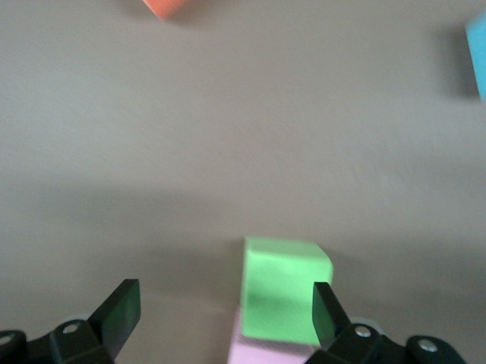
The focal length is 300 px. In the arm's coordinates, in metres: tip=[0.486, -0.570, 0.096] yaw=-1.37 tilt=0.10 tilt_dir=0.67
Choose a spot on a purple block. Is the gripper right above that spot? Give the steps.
Purple block: at (247, 350)
Where the gripper would land: (239, 254)
Error right in the picture: about 0.008 m
Error up in the picture: about -0.057 m
Picture right, in the arm's axes = (cos(yaw), sin(yaw)) = (cos(-1.37), sin(-1.37)) = (0.199, -0.980)
Picture up, in the arm's axes = (-sin(yaw), cos(yaw)) = (0.980, 0.199)
Move = error right * picture right + error up * picture up = 0.008 * (0.199, -0.980) + (-0.057) * (0.980, 0.199) = (-0.054, -0.019) m
Goal = tip + move = (0.486, -0.570) + (-0.054, -0.019) = (0.432, -0.589) m
Distance to move = sqrt((-0.054)^2 + (-0.019)^2) = 0.057 m
Lined up (within 0.02 m)? 0.057 >= 0.02, so no
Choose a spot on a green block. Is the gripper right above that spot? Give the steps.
Green block: at (282, 269)
Where the gripper would land: (239, 254)
Error right in the picture: about 0.034 m
Error up in the picture: about 0.005 m (measured parallel to the ground, though from here the point appears below the landing spot)
Picture right, in the arm's axes = (cos(yaw), sin(yaw)) = (cos(-1.37), sin(-1.37)) = (0.199, -0.980)
Picture up, in the arm's axes = (-sin(yaw), cos(yaw)) = (0.980, 0.199)
Move = error right * picture right + error up * picture up = 0.034 * (0.199, -0.980) + 0.005 * (0.980, 0.199) = (0.012, -0.032) m
Goal = tip + move = (0.486, -0.570) + (0.012, -0.032) = (0.498, -0.602) m
Distance to move = sqrt(0.012^2 + (-0.032)^2) = 0.034 m
Lined up (within 0.02 m)? 0.034 >= 0.02, so no
